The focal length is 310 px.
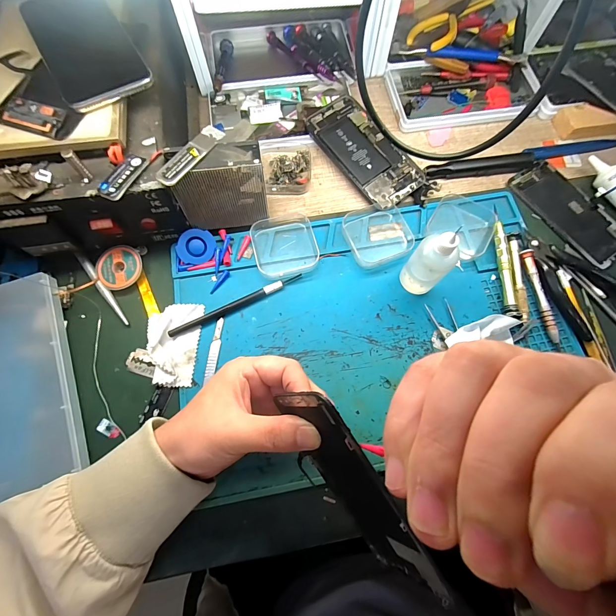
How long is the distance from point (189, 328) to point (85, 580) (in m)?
0.183

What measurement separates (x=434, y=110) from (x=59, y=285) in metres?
0.477

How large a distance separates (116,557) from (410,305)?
0.981ft

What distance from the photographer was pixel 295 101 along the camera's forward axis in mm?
391

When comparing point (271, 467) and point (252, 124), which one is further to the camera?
point (252, 124)

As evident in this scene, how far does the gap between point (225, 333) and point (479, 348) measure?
24.2 centimetres

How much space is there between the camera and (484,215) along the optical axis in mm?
330

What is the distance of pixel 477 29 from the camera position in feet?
1.293

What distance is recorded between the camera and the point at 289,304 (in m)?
0.307

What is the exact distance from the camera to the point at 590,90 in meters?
0.383

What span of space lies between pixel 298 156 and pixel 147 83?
157 mm

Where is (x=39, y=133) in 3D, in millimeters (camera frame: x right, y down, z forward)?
(-203, -132, 234)

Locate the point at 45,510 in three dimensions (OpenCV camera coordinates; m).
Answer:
(-0.163, 0.126, 0.192)

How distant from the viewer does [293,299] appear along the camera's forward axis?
30.9 centimetres

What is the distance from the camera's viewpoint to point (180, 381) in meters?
0.280

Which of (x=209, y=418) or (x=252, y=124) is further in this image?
(x=252, y=124)

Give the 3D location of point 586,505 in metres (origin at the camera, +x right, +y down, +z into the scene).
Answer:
(0.054, 0.038, 0.060)

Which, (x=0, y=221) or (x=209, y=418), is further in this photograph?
(x=0, y=221)

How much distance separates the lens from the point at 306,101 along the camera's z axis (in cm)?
39.1

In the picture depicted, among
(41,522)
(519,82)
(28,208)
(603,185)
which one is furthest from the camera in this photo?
(519,82)

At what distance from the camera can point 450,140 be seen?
1.254 ft

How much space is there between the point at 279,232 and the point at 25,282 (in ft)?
0.768

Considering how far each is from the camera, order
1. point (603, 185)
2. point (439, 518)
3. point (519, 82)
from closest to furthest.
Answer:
point (439, 518) < point (603, 185) < point (519, 82)
